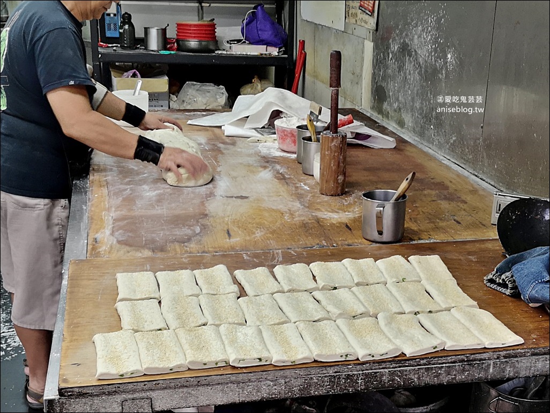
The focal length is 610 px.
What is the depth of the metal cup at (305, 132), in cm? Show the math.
Edge pixels: (323, 124), (297, 162)
Physical span across the view ≈ 18.7 cm
Span in pixels = sqrt((323 - 297)^2 + (162 - 124)^2) = 46 px
Depth = focal length * physical span / span in pixels = 610 * 18.7 / 46 = 248.0 cm
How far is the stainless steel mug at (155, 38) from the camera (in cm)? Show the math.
Edge pixels: (155, 27), (155, 51)
Physical span across the view ≈ 20.2 cm
Span in pixels = 51 - 27 = 24 px
Depth = focal length * physical span / span in pixels = 610 * 20.2 / 24 = 513.4 cm
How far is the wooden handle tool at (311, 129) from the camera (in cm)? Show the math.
Edge pixels: (307, 114), (316, 142)
Physical span across the view ≈ 10.8 cm
Span in pixels = sqrt((316 - 307)^2 + (142 - 114)^2) = 29 px
Depth = focal length * physical span / span in pixels = 610 * 10.8 / 29 = 227.2 cm
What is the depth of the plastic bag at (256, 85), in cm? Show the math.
Edge pixels: (240, 94), (268, 80)
Physical span across the view ≈ 28.3 cm
Span in pixels = sqrt((268 - 240)^2 + (94 - 80)^2) = 31 px
Depth = focal length * physical span / span in pixels = 610 * 28.3 / 31 = 556.9 cm
